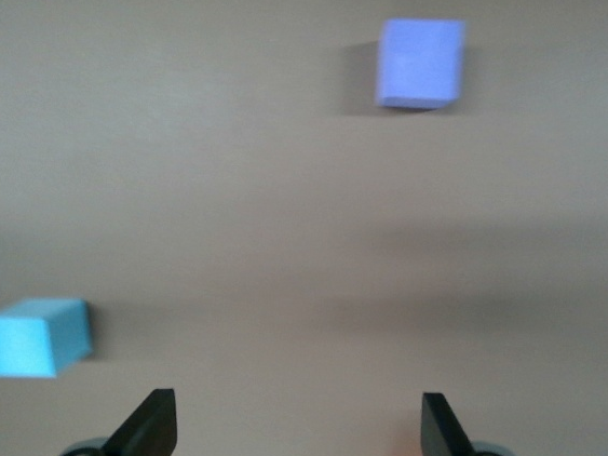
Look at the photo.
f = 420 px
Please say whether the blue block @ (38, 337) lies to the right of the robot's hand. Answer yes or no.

no

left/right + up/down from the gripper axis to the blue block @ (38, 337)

It's 26.6cm left and 5.3cm down in the gripper's frame.

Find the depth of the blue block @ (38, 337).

39.6cm, roughly.

